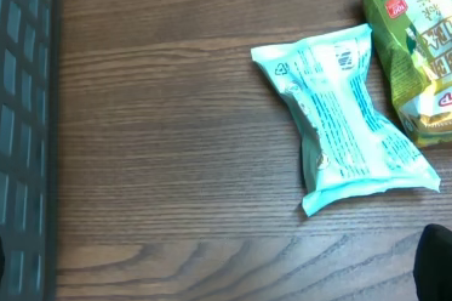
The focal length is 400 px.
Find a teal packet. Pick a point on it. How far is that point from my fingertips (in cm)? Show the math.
Where the fingertips would meet: pixel (197, 246), depth ≈ 9.5 cm
Teal packet: pixel (362, 160), depth ≈ 23.7 cm
Ahead = object depth - fingertip depth = 23.7 - 9.5 = 14.2 cm
Right of the fingertips ≈ 9.8 cm
Down from the fingertips ≈ -0.1 cm
Straight-line distance = sqrt(ahead^2 + right^2 + down^2) = sqrt(14.2^2 + 9.8^2 + (-0.1)^2) = 17.3 cm
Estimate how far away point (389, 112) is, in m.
0.281
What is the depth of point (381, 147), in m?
0.241
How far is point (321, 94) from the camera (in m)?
0.263
